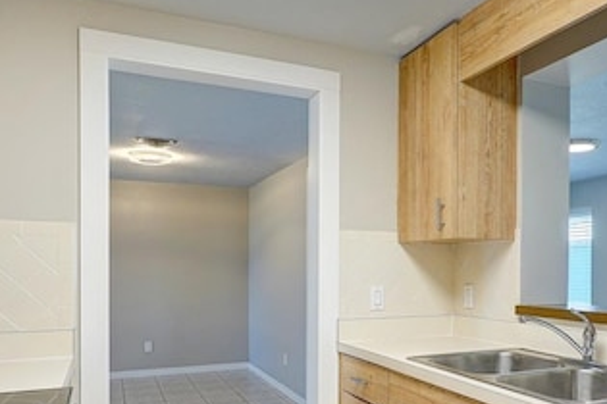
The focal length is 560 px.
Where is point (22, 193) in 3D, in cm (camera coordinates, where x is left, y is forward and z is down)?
(99, 220, -1)

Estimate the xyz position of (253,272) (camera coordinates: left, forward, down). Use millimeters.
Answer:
(555, 6704, 857)

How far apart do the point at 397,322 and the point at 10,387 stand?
1553 millimetres

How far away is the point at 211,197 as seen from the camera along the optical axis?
22.7 ft

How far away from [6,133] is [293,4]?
114 centimetres

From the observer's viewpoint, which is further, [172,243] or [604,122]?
[172,243]

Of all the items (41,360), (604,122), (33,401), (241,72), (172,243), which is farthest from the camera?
(172,243)

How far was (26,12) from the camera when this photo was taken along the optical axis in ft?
7.51

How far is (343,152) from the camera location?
2588 millimetres

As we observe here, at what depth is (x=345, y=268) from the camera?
252 cm

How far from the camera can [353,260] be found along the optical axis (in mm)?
2539

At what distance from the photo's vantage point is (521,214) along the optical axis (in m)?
2.26

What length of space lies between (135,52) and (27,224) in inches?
30.2

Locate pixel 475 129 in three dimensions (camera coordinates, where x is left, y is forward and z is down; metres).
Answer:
(-0.71, 2.26, -0.29)

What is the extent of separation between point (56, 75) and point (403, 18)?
134 centimetres

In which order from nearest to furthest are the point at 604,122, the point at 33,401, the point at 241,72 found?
the point at 33,401, the point at 241,72, the point at 604,122

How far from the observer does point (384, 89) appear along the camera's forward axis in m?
2.70

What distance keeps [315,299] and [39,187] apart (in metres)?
1.15

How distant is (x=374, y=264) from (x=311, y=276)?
11.8 inches

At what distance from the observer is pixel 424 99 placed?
248 cm

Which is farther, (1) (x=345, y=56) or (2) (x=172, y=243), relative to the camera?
(2) (x=172, y=243)

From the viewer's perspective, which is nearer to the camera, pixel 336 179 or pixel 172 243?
pixel 336 179

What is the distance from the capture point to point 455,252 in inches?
105
